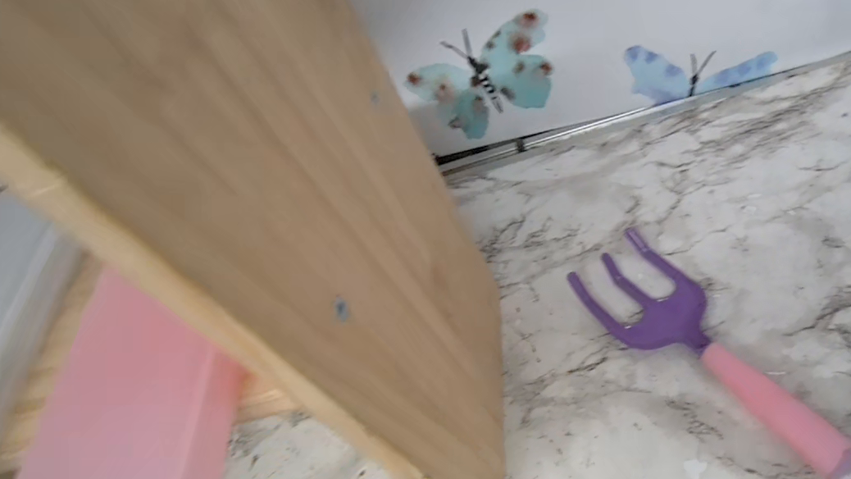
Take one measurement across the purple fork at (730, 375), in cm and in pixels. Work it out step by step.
Physical size: about 20.5 cm
Endpoints: (605, 267), (844, 474)
Apparent size = sqrt((844 - 605)^2 + (474 - 267)^2) = 316 px
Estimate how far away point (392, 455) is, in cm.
24.7
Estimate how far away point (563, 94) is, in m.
0.558
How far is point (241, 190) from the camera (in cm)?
18.0
